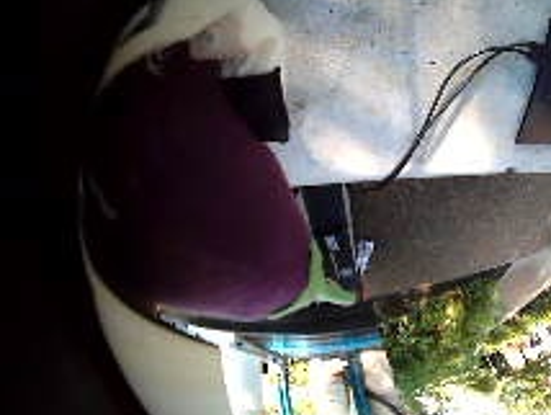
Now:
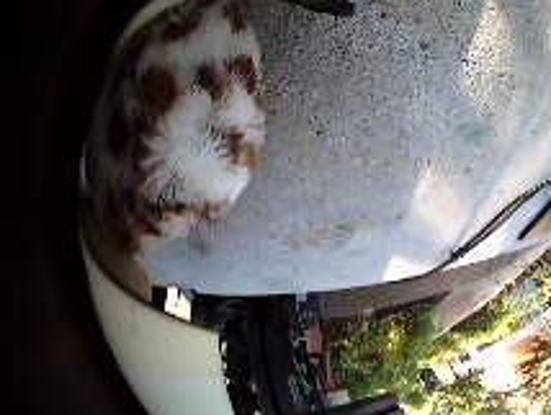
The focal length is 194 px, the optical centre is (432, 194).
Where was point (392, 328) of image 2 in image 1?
[451, 304]
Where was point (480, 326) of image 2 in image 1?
[549, 306]
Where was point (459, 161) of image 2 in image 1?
[358, 36]
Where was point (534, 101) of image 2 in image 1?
out of view
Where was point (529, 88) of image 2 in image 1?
out of view
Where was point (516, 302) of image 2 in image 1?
out of view
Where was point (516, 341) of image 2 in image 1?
out of view
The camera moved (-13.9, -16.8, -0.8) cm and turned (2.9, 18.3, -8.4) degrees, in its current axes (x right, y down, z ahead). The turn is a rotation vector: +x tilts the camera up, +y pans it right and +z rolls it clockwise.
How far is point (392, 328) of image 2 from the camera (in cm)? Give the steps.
Match in image 1: (451, 304)
Lens distortion: too large to triangulate
Depth ~ 164.6 cm
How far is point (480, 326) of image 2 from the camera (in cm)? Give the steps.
Match in image 1: (549, 306)
Lens distortion: too large to triangulate
Depth ~ 424.5 cm
